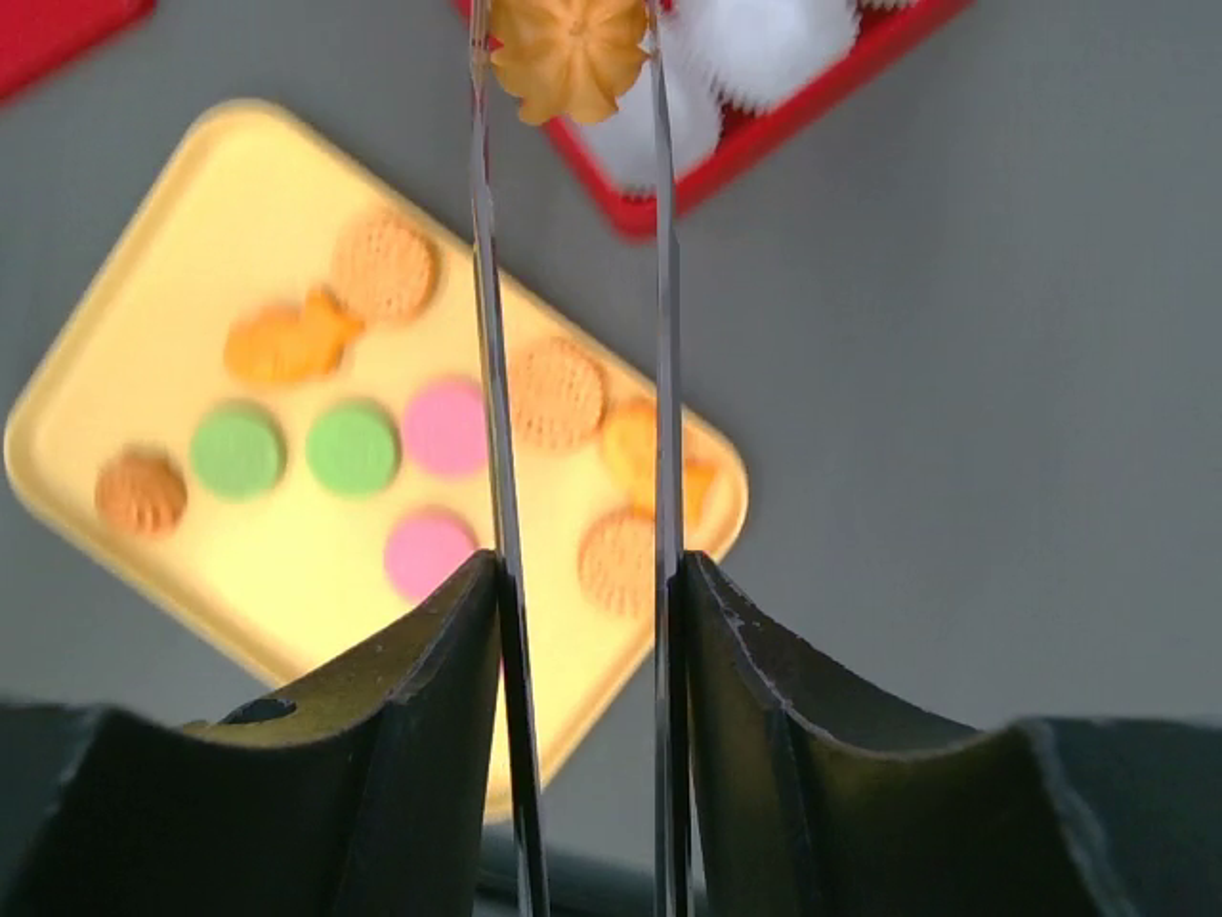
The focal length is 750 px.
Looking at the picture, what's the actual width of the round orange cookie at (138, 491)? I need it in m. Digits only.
0.041
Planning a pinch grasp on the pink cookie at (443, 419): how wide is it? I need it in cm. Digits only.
3.9
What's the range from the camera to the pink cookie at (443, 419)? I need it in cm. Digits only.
34.5
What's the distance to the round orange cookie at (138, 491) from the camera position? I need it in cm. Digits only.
34.9
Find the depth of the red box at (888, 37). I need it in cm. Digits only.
28.3
